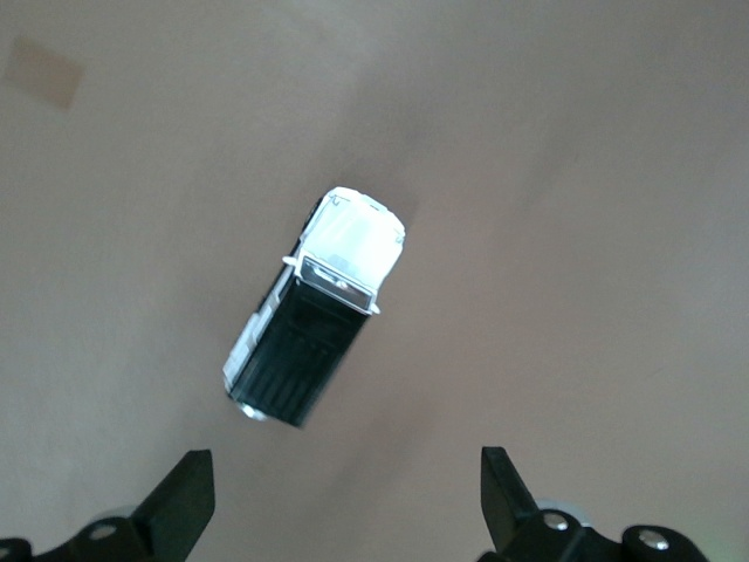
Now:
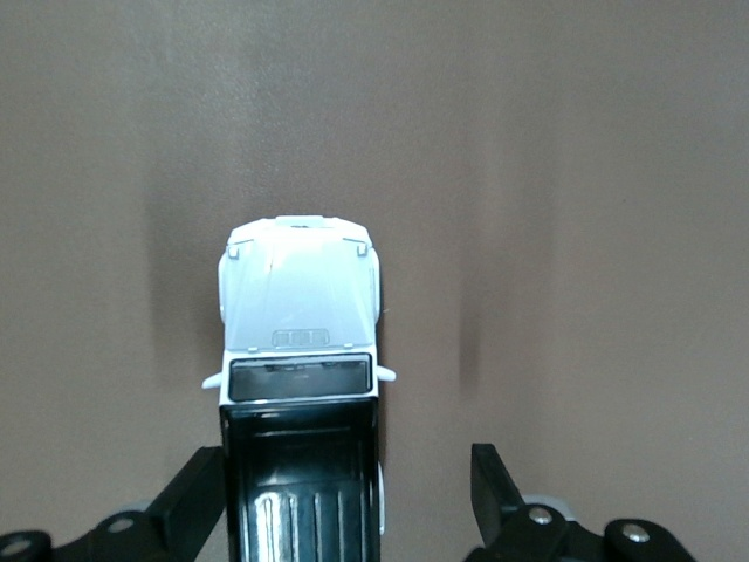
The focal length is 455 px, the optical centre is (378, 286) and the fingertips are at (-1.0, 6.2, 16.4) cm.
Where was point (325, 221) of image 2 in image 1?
[387, 213]
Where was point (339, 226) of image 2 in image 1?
[393, 220]
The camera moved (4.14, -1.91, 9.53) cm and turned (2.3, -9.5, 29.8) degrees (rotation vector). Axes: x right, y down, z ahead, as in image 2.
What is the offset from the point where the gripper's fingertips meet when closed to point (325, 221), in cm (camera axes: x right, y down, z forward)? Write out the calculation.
Match in image 1: (387, 213)
Lens distortion: small
With the camera's turn undone = (387, 213) rotated by (-2.3, 9.5, -29.8) degrees = (426, 216)
Disparity in x = 426 - 325 = 101 px
Pixels from centre = 426 - 378 = 48 px
Depth = (focal length × move right - pixels from centre × move ahead) / disparity = (455 × 4.14 - 48 × 9.53) / 101 = (1883.7 - 457.44) / 101 = 1426.26 / 101 = 14.1 cm
Right of the camera = (x - centre x) × depth / focal length = (325 - 378) × 14.1 / 455 = -1.6 cm
Down from the camera = (y - centre y) × depth / focal length = (221 - 286) × 14.1 / 455 = -2.0 cm
Offset = (right, down, depth) - fingertips = (-1.6, -2.0, 14.1) - (-1.0, 6.2, 16.4) = (-0.6, -8.2, -2.3) cm
Is that point where the fingertips would close? no
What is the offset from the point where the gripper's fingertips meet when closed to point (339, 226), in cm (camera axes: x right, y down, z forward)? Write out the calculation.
Match in image 1: (393, 220)
Lens distortion: small
With the camera's turn undone = (393, 220) rotated by (-2.3, 9.5, -29.8) degrees = (435, 219)
Disparity in x = 435 - 339 = 96 px
Pixels from centre = 435 - 378 = 57 px
Depth = (focal length × move right - pixels from centre × move ahead) / disparity = (455 × 4.14 - 57 × 9.53) / 96 = (1883.7 - 543.21) / 96 = 1340.49 / 96 = 14.0 cm
Right of the camera = (x - centre x) × depth / focal length = (339 - 378) × 14.0 / 455 = -1.2 cm
Down from the camera = (y - centre y) × depth / focal length = (226 - 286) × 14.0 / 455 = -1.8 cm
Offset = (right, down, depth) - fingertips = (-1.2, -1.8, 14.0) - (-1.0, 6.2, 16.4) = (-0.2, -8.0, -2.4) cm
Is that point where the fingertips would close? no
